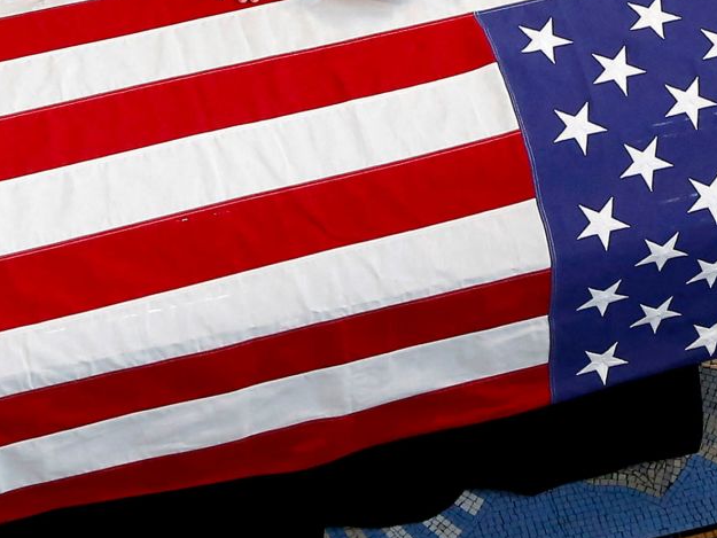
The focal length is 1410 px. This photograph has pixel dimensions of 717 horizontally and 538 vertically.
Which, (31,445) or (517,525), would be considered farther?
(517,525)

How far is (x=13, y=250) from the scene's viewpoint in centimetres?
268

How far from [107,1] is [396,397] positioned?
106 cm

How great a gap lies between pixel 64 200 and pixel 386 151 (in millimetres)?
649

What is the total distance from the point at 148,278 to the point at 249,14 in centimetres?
65

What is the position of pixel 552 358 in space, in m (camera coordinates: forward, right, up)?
(3.03, 0.41, -0.19)

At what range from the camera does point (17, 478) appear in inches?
111

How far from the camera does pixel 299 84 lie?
291 centimetres

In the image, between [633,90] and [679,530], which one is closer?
[633,90]

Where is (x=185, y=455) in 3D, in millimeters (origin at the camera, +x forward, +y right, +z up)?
(2914, -360, -387)

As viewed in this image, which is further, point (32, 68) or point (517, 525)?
point (517, 525)

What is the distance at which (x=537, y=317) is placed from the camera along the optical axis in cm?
294

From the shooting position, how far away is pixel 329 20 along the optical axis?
2991mm

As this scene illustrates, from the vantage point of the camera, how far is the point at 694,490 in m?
3.87

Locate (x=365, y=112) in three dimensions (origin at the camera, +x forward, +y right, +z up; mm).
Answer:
(2882, 13, 319)

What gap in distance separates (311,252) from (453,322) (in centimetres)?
34

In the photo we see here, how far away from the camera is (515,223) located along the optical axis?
2866 millimetres

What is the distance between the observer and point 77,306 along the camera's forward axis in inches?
105

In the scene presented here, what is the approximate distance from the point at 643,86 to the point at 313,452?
3.42ft

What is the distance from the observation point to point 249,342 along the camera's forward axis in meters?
2.77

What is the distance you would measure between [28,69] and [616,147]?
1.23 m
